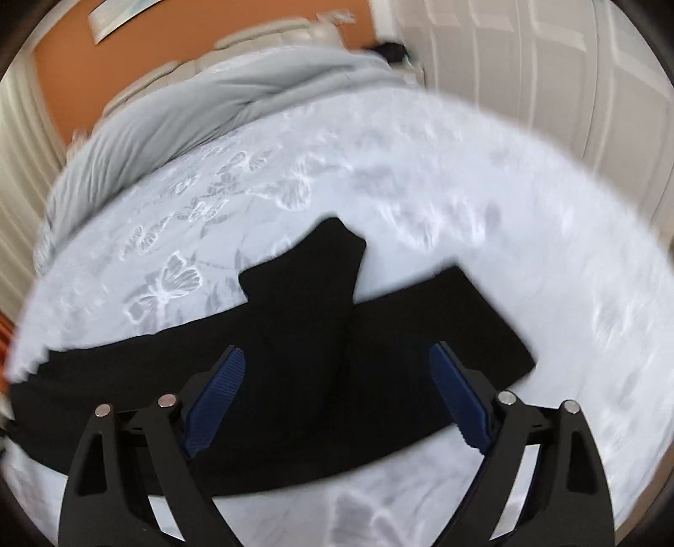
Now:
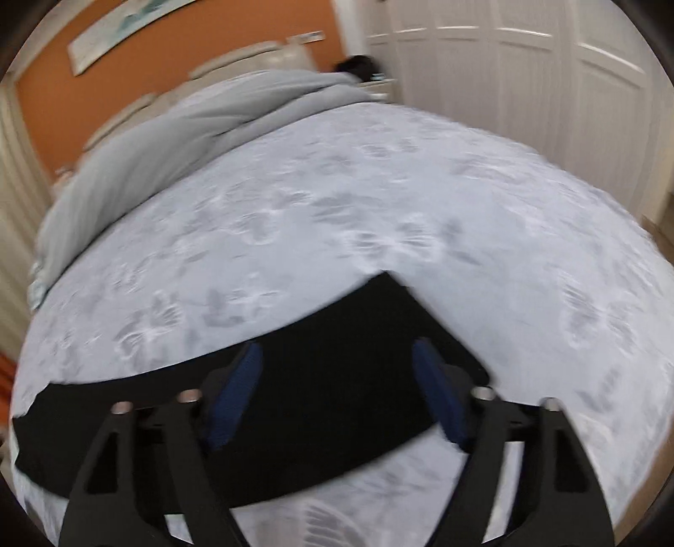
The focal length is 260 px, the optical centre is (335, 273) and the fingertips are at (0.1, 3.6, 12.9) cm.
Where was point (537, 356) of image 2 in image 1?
[569, 348]
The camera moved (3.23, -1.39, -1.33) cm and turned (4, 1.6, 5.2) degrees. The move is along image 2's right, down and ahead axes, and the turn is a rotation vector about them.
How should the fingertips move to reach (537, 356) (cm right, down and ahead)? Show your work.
Match in image 1: (569, 348)
Lens distortion: too large to triangulate
Depth by eye ≈ 16.1 cm
Right of the camera ≈ 17.0 cm
Down from the camera ≈ 7.0 cm
From the fingertips = (right, down, depth) - fingertips = (17.0, 7.0, 16.1) - (0.1, 3.6, 12.9) = (16.9, 3.4, 3.2) cm
Would the fingertips close on that exact spot? no
